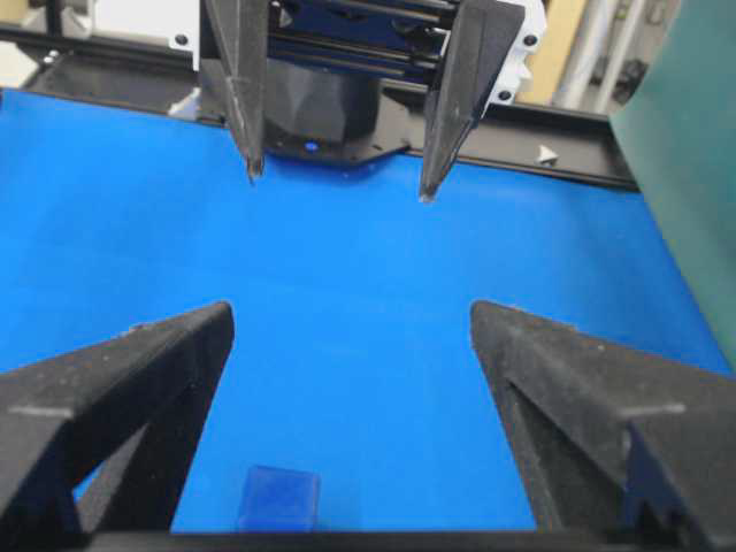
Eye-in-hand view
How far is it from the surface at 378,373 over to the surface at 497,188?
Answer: ~30.2cm.
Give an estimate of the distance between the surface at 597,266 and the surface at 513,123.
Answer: ~27.9cm.
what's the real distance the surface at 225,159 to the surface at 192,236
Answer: ~13.2cm.
